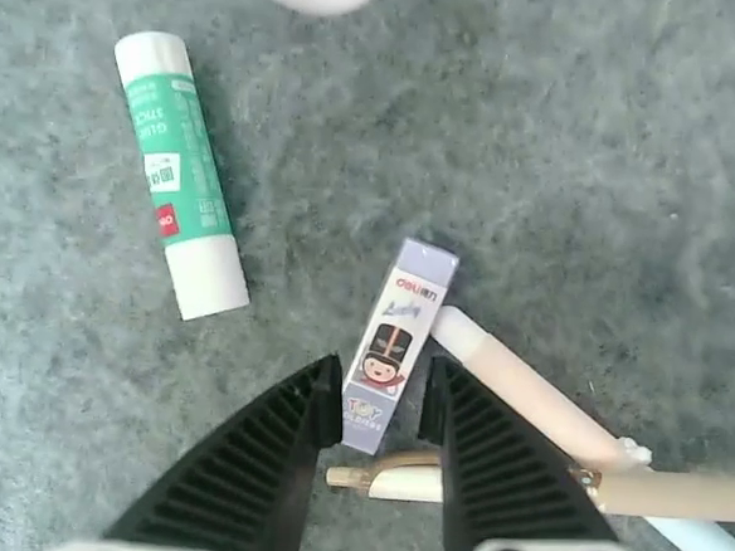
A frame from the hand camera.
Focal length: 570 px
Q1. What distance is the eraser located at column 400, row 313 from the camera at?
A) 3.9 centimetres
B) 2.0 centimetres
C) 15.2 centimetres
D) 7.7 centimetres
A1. C)

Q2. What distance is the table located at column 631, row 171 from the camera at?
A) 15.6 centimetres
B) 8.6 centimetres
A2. A)

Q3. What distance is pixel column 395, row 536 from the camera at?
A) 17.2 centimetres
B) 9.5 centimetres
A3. A)

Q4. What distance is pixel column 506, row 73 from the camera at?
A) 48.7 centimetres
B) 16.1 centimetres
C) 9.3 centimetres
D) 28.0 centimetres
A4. B)

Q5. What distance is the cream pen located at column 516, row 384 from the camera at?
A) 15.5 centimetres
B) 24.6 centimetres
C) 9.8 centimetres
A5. A)

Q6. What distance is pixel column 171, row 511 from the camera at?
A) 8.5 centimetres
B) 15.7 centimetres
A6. A)

